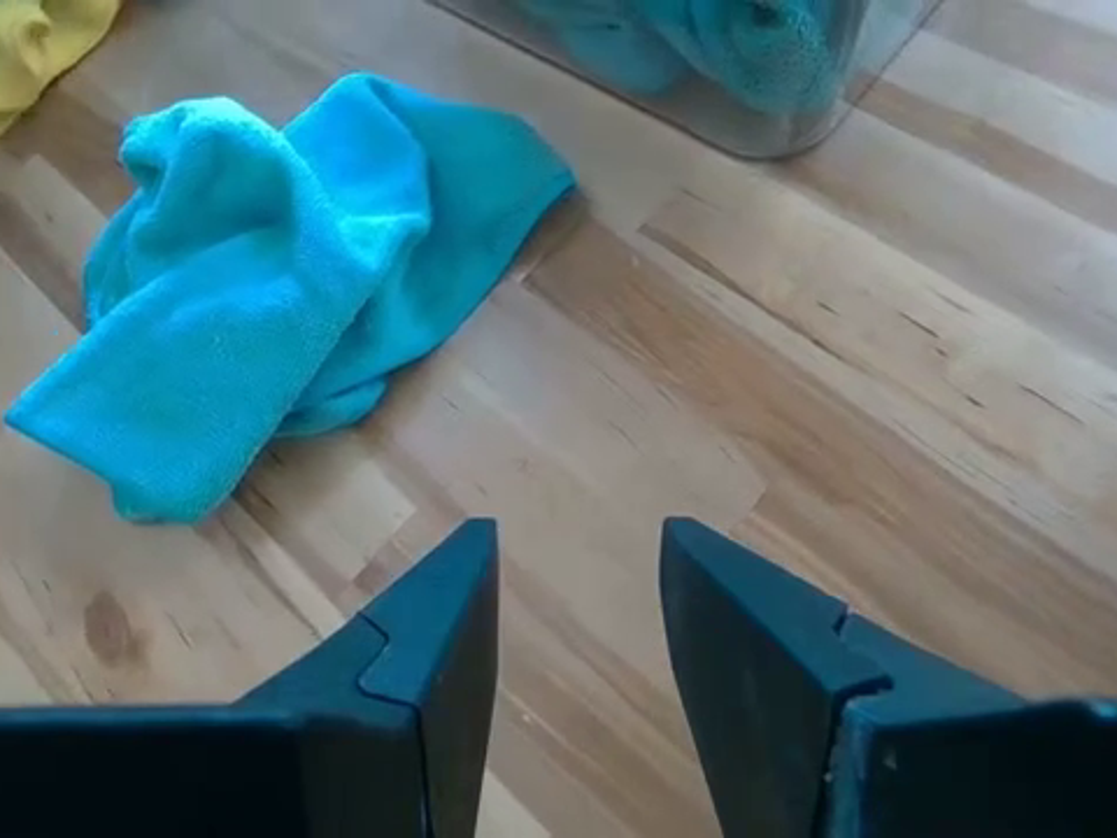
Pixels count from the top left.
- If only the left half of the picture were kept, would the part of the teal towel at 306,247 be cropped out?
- no
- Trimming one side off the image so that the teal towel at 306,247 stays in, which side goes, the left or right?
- right
